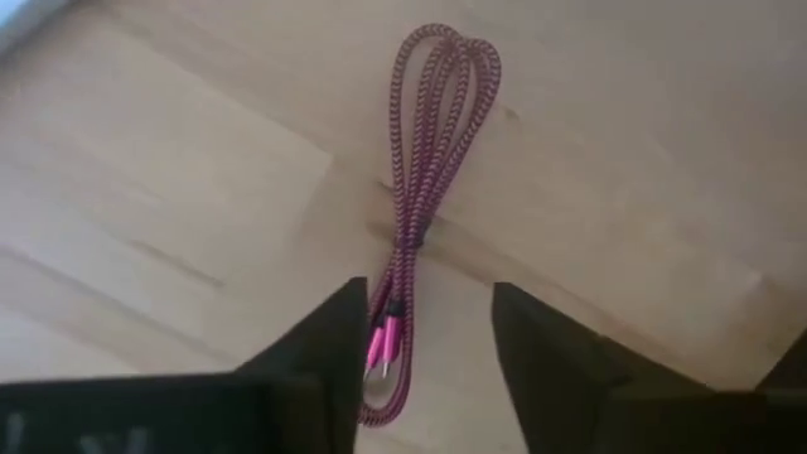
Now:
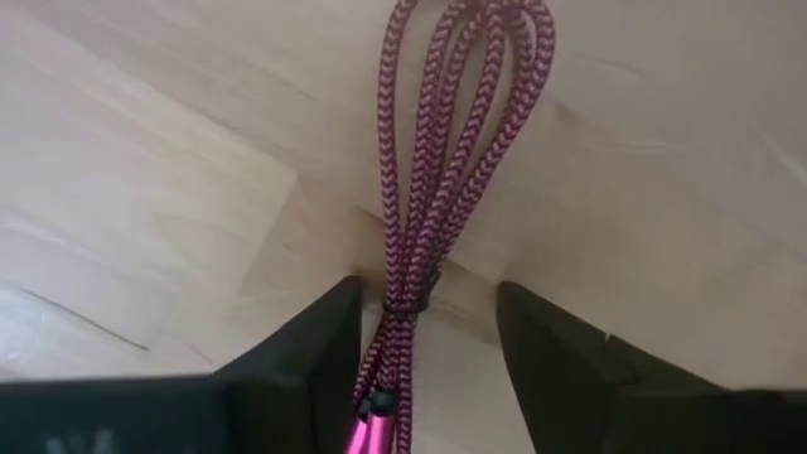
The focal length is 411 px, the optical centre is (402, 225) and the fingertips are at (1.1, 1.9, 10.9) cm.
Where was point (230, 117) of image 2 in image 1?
[280, 115]
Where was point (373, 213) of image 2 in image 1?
[386, 184]
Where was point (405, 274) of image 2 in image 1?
[408, 221]
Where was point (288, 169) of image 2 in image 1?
[325, 152]
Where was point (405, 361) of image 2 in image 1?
[409, 281]
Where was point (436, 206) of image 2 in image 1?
[429, 175]
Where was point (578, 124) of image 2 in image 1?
[518, 120]
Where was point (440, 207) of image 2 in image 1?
[431, 176]
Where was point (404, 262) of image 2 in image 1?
[407, 214]
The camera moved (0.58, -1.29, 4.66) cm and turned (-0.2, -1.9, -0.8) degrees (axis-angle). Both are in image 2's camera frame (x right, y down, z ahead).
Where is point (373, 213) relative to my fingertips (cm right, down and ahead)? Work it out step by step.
Same point in image 1: (386, 184)
Lens distortion: small
Corrected for the turn = (386, 184) rotated by (0.2, 1.9, 0.8) degrees = (400, 182)
Shift in y = 182 - 213 = -31 px
Pixels from centre = 182 - 225 = -43 px
Depth = (focal length * move down - pixels from centre * move ahead) / shift = (411 * (-1.29) - (-43) * 4.66) / (-31) = (-530.19 - (-200.38)) / (-31) = -329.81 / (-31) = 10.6 cm
Right of the camera = (x - centre x) * depth / focal length = (373 - 402) * 10.6 / 411 = -0.7 cm
Down from the camera = (y - centre y) * depth / focal length = (213 - 225) * 10.6 / 411 = -0.3 cm
From the fingertips = (right, down, depth) - fingertips = (-0.7, -0.3, 10.6) - (1.1, 1.9, 10.9) = (-1.8, -2.2, -0.3) cm
Between the fingers? no
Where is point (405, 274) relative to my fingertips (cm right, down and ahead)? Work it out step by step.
Same point in image 1: (408, 221)
Lens distortion: small
Corrected for the turn = (408, 221) rotated by (0.2, 1.9, 0.8) degrees = (422, 220)
Shift in y = 220 - 274 = -54 px
Pixels from centre = 220 - 225 = -5 px
Depth = (focal length * move down - pixels from centre * move ahead) / shift = (411 * (-1.29) - (-5) * 4.66) / (-54) = (-530.19 - (-23.3)) / (-54) = -506.89 / (-54) = 9.4 cm
Right of the camera = (x - centre x) * depth / focal length = (405 - 402) * 9.4 / 411 = 0.1 cm
Down from the camera = (y - centre y) * depth / focal length = (274 - 225) * 9.4 / 411 = 1.1 cm
From the fingertips = (right, down, depth) - fingertips = (0.1, 1.1, 9.4) - (1.1, 1.9, 10.9) = (-1.0, -0.8, -1.5) cm
Between the fingers? maybe
